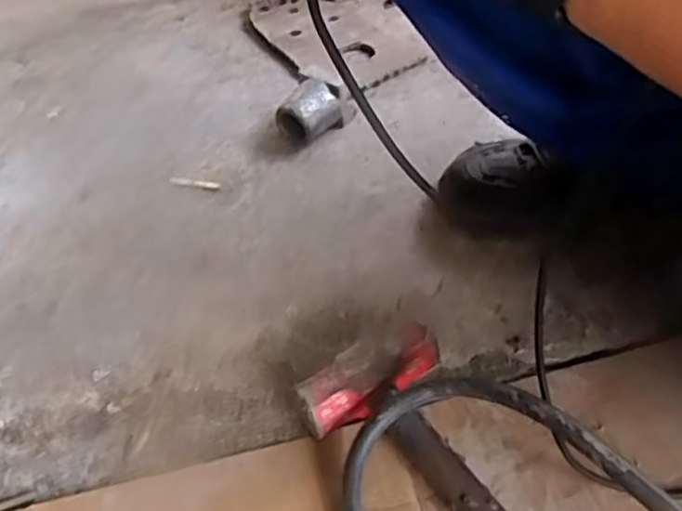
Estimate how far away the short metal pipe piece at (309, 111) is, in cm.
69.9
